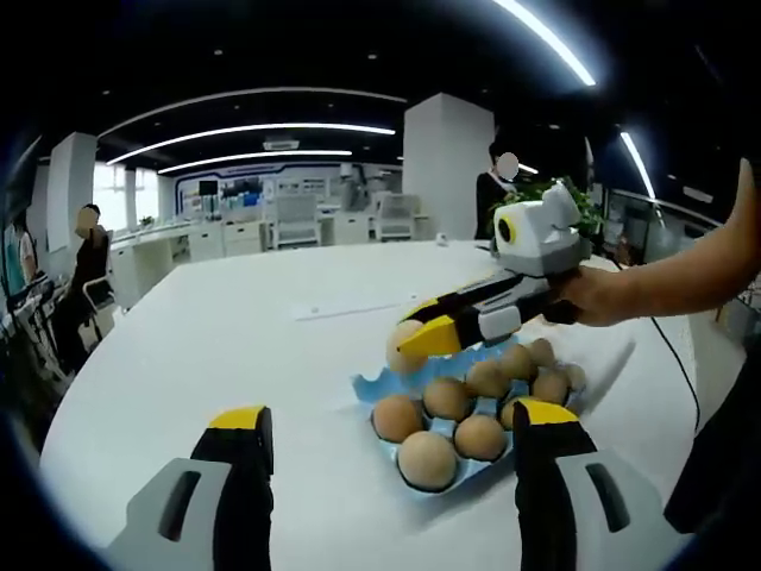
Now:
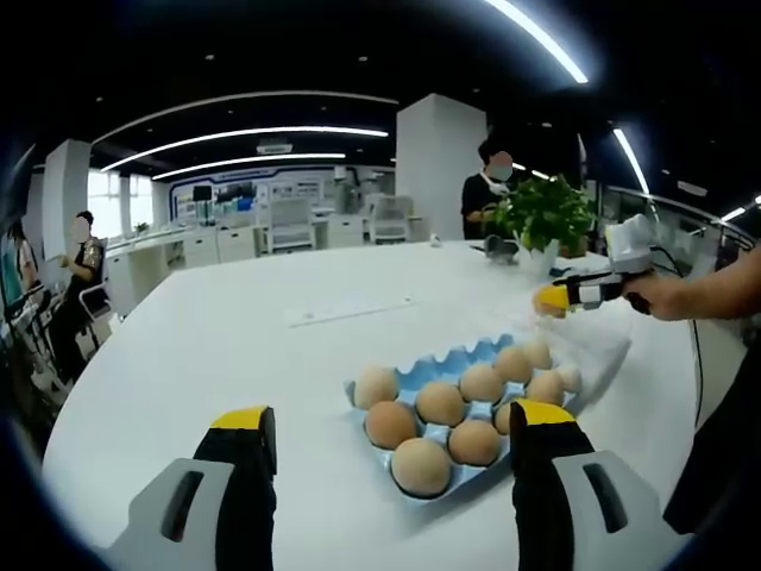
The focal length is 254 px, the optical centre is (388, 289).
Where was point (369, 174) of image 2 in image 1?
[375, 172]
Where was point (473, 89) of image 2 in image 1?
[482, 90]
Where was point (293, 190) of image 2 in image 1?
[299, 187]
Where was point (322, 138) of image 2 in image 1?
[329, 135]
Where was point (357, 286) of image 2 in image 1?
[363, 282]
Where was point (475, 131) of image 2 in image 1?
[482, 131]
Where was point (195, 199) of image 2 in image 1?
[201, 193]
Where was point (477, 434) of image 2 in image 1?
[482, 429]
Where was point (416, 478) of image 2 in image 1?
[423, 472]
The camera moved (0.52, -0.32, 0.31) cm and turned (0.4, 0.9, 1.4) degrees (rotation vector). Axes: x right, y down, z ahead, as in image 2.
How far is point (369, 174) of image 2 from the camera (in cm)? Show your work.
In image 1: (375, 172)
Lens distortion: too large to triangulate
Depth ≈ 582.6 cm
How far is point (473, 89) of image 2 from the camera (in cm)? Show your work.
In image 1: (482, 90)
Lens distortion: too large to triangulate
Depth ≈ 249.0 cm
